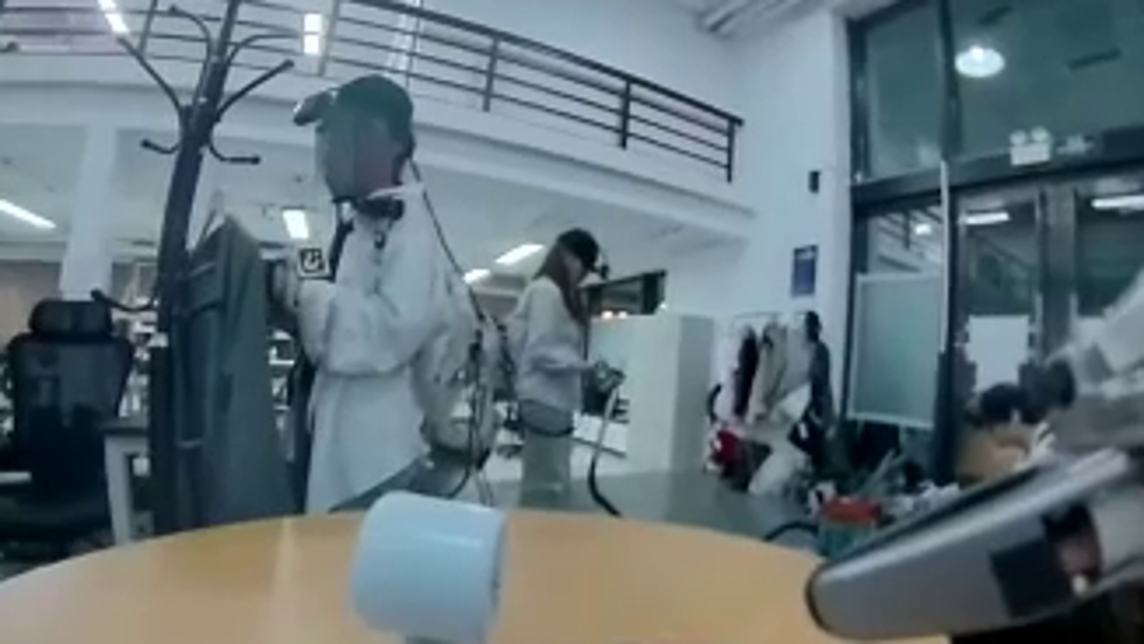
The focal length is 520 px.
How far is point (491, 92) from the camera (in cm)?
343.8
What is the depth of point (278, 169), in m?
3.36
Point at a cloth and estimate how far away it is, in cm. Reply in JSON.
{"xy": [372, 327], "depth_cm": 93.4}
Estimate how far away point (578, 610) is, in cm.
47.5
